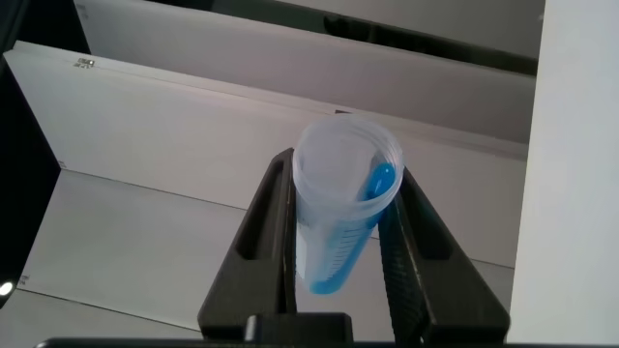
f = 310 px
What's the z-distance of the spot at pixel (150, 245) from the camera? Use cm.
Around 103.0 centimetres.

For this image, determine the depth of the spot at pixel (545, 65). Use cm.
Around 31.6 centimetres.

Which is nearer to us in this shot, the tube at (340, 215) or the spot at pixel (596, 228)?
The tube at (340, 215).

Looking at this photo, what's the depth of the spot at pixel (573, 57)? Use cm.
Around 28.1 centimetres.

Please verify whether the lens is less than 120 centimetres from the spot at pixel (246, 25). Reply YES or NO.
YES.

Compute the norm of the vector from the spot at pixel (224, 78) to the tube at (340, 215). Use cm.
Around 99.3 centimetres.

